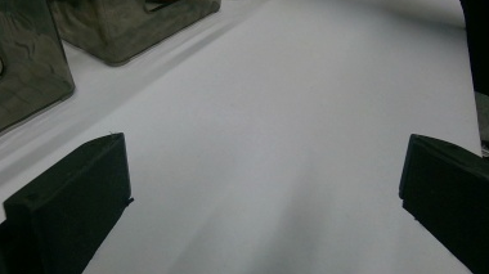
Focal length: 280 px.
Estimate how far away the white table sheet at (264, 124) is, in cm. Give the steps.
Actual span ≈ 33.5 cm
Edge pixels: (18, 124), (476, 124)
Apparent span = 476 - 18 = 458 px
Distance from the camera = focal length · actual span / apparent span = 280 · 33.5 / 458 = 20.5 cm
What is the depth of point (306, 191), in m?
0.162
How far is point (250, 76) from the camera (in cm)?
23.1
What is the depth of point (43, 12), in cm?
14.8
